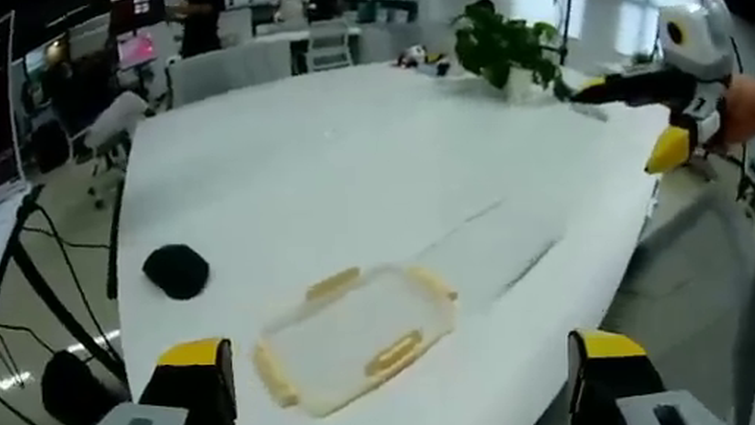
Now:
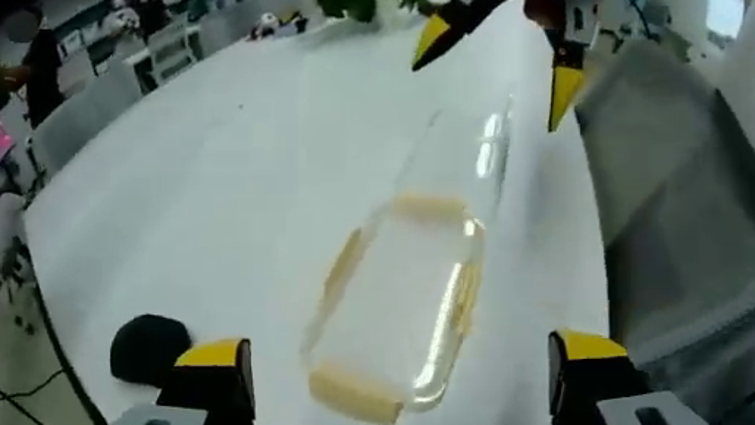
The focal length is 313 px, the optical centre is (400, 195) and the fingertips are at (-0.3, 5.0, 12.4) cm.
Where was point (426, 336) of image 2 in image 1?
[344, 371]
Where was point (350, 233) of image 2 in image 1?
[348, 267]
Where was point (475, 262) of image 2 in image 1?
[424, 340]
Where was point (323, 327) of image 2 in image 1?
[287, 326]
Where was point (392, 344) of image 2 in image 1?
[321, 361]
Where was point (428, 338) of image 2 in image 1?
[344, 373]
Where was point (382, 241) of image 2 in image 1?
[369, 291]
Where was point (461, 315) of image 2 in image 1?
[383, 369]
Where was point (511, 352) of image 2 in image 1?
[417, 412]
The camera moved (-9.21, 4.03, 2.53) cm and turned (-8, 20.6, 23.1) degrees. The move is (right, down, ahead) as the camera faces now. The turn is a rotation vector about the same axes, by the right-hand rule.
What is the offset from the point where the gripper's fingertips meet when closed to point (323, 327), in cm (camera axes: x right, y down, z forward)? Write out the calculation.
Match in image 1: (287, 326)
Lens distortion: large, but it mostly cancels out here
Corrected for the turn = (287, 326) rotated by (8, -20.6, -23.1) degrees = (216, 357)
Parallax in x = 216 - 323 = -107 px
Pixels from centre = 216 - 400 = -184 px
Depth = (focal length · move right - pixels from centre · move ahead) / parallax = (313 · (-9.21) - (-184) · 2.53) / (-107) = (-2882.73 - (-465.52)) / (-107) = -2417.21 / (-107) = 22.6 cm
Right of the camera ≈ -6.0 cm
Down from the camera ≈ 10.3 cm
From the fingertips = (right, down, depth) - fingertips = (-6.0, 10.3, 22.6) - (-0.3, 5.0, 12.4) = (-5.7, 5.3, 10.2) cm
Between the fingers? no
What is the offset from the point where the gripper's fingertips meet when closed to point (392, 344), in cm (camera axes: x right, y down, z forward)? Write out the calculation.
Match in image 1: (321, 361)
Lens distortion: large, but it mostly cancels out here
Corrected for the turn = (321, 361) rotated by (8, -20.6, -23.1) degrees = (271, 367)
Parallax in x = 271 - 392 = -121 px
Pixels from centre = 271 - 400 = -129 px
Depth = (focal length · move right - pixels from centre · move ahead) / parallax = (313 · (-9.21) - (-129) · 2.53) / (-121) = (-2882.73 - (-326.37)) / (-121) = -2556.36 / (-121) = 21.1 cm
Right of the camera ≈ -0.5 cm
Down from the camera ≈ 11.0 cm
From the fingertips = (right, down, depth) - fingertips = (-0.5, 11.0, 21.1) - (-0.3, 5.0, 12.4) = (-0.2, 6.0, 8.7) cm
Between the fingers? no
